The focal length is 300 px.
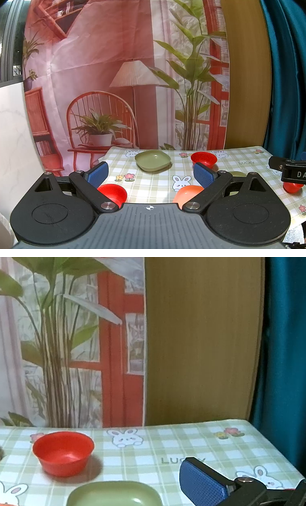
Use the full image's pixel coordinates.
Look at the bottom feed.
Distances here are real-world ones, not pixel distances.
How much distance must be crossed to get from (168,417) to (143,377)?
5.39 inches

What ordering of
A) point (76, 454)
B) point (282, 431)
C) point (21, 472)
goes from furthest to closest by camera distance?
point (282, 431) > point (76, 454) > point (21, 472)

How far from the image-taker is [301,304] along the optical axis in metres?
0.660

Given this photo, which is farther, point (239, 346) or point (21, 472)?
point (239, 346)

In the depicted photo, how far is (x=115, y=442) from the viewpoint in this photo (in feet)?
2.209

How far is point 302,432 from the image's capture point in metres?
0.685

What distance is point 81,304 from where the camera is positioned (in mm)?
658

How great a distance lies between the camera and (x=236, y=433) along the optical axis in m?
0.734

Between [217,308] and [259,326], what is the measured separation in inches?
4.96

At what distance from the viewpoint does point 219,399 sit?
0.819m

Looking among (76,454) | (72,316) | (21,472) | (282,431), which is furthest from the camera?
(282,431)

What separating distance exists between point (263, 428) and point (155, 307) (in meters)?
0.432

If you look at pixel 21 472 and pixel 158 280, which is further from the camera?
pixel 158 280

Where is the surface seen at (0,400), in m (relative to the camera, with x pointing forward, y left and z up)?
(0.713, 0.396, -0.051)

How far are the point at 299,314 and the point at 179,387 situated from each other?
367 mm

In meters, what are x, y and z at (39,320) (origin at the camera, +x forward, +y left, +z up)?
(0.650, 0.257, 0.143)

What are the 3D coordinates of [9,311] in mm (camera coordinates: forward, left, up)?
(623, 323, 166)

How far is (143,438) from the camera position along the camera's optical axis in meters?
0.695

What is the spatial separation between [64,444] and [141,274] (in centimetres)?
41.3

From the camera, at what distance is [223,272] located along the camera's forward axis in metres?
0.709

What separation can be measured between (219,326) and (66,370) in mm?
403

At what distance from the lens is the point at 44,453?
1.816 ft

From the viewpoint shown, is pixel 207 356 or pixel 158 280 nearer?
pixel 158 280
